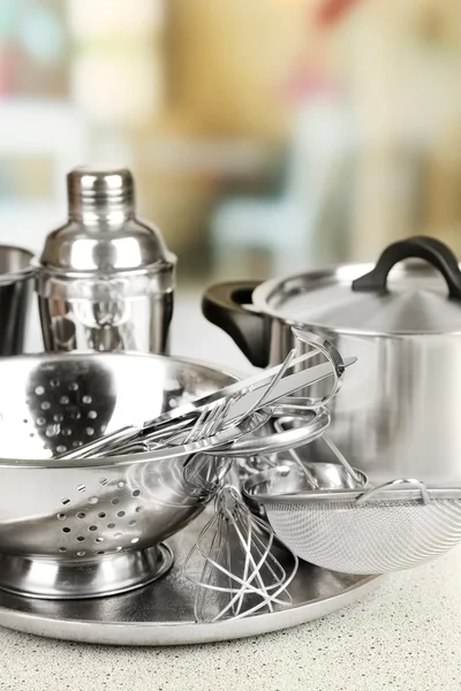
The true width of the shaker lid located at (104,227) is 0.3 feet.
